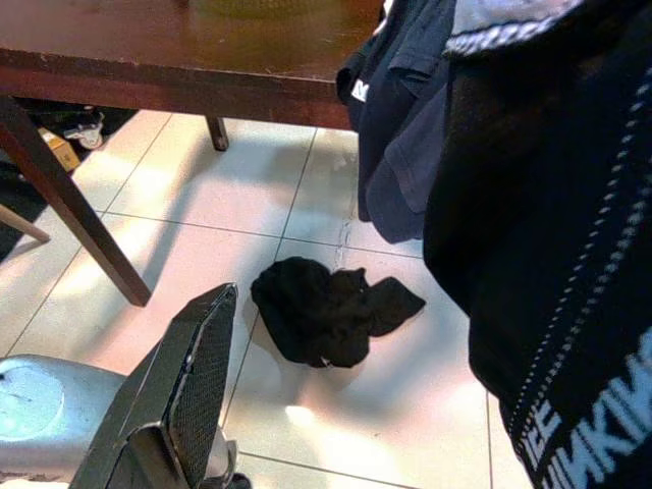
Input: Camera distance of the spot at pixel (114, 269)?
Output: 88cm
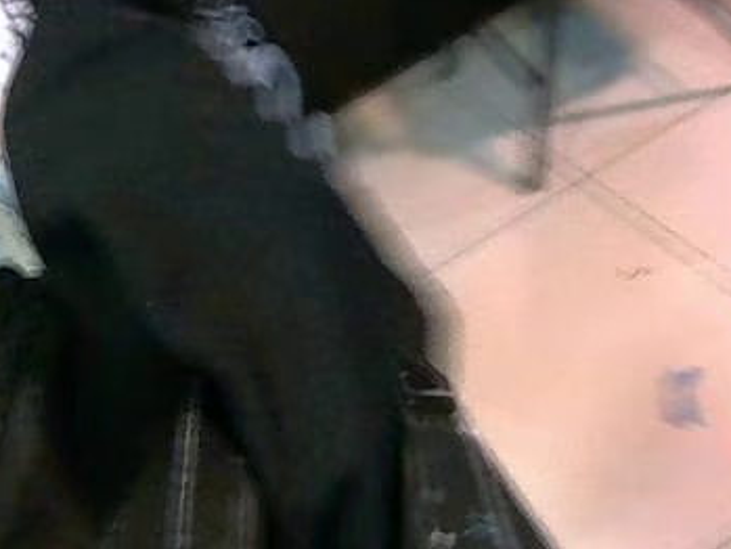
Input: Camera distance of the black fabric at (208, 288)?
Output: 8cm
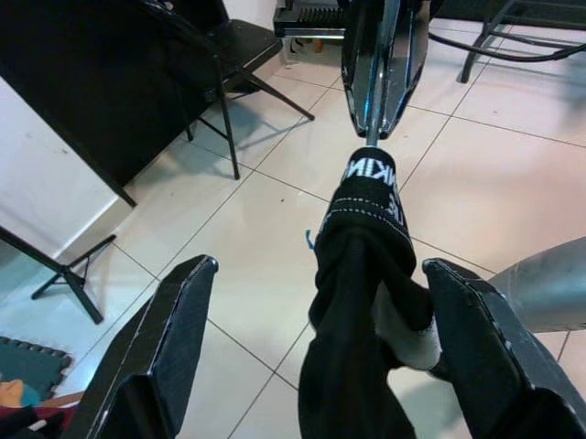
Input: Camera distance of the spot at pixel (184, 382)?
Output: 8cm
